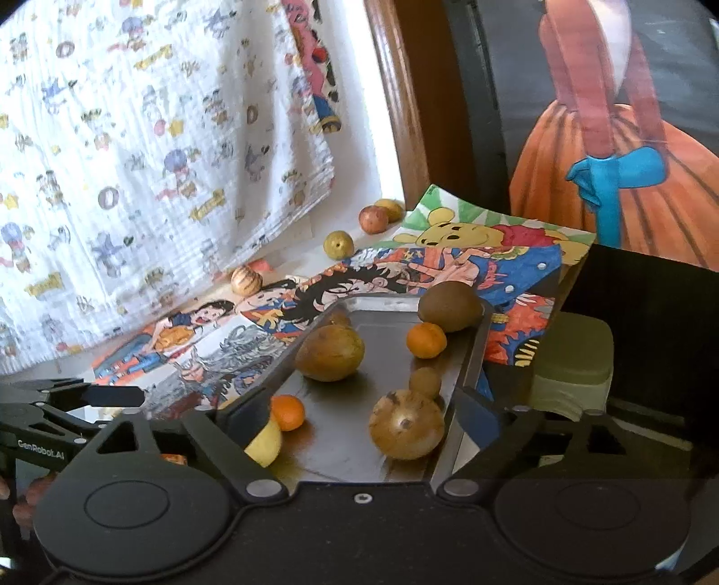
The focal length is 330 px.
<question>What distance is the point at <220, 49> from the camera at? Use a full sentence.</question>
<answer>The depth of the point at <220, 49> is 40.1 cm.</answer>
<question>Could you work out the distance between the point at <499, 34> and the point at <220, 49>? Use a full sentence.</question>
<answer>The point at <499, 34> and the point at <220, 49> sit about 61.7 cm from each other.</answer>
<question>Okay, the point at <197, 514> versus the point at <351, 179>: which one's closer to the camera? Use a full sentence.</question>
<answer>Measured from the camera, the closer of the point at <197, 514> and the point at <351, 179> is the point at <197, 514>.</answer>
